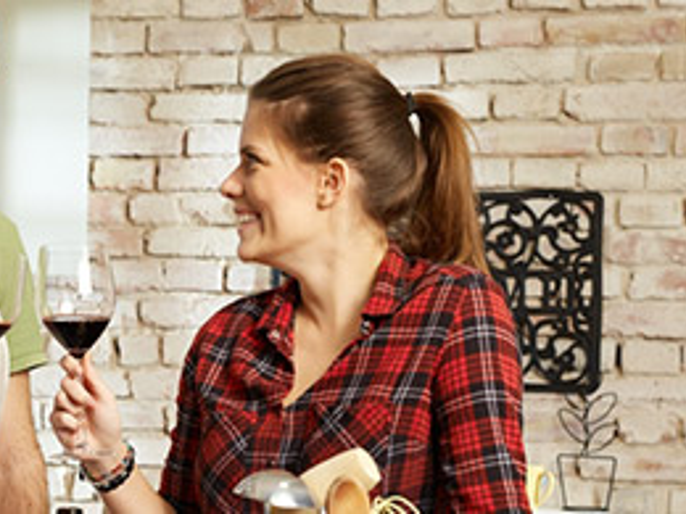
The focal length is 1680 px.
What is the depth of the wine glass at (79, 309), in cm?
183.5
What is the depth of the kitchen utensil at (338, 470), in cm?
160.4
